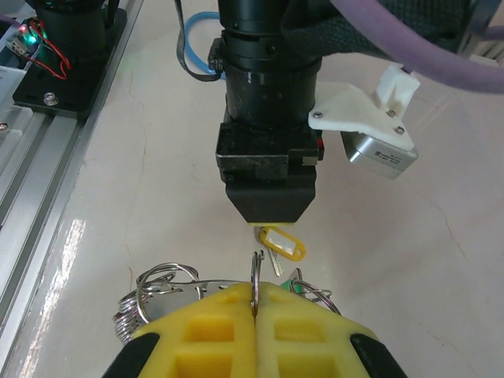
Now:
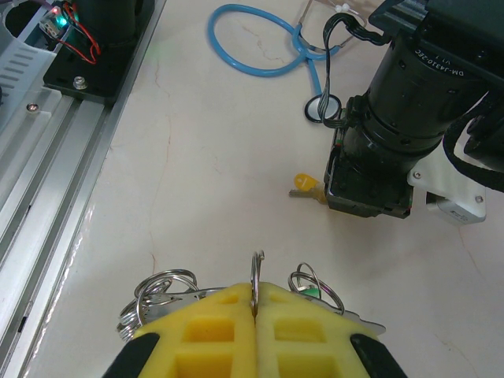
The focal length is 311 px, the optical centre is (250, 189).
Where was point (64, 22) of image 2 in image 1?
[33, 40]
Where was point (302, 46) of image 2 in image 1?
hidden
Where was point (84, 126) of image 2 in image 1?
[57, 142]
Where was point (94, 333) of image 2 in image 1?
[70, 353]
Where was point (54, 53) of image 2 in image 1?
[24, 71]
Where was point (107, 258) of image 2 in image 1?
[82, 275]
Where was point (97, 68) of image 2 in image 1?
[68, 83]
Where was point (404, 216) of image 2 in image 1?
moved
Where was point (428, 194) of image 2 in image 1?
moved
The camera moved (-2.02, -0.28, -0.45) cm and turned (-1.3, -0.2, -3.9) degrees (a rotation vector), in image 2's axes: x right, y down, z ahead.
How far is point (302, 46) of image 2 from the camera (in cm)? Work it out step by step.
Match in image 1: hidden, so can't triangulate
Depth by eye ≈ 45.2 cm
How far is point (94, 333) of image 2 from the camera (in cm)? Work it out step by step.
Match in image 1: (70, 353)
Lens distortion: small
Corrected for the turn = (70, 353) rotated by (1.3, 0.2, 3.9) degrees = (63, 331)
Disparity in x = 63 − 94 = -31 px
Pixels from centre = 63 − 250 = -187 px
Depth = (focal length × move right − pixels from centre × move ahead) ÷ disparity = (311 × (-2.02) − (-187) × (-0.45)) ÷ (-31) = (-628.22 − 84.15) ÷ (-31) = -712.37 ÷ (-31) = 23.0 cm
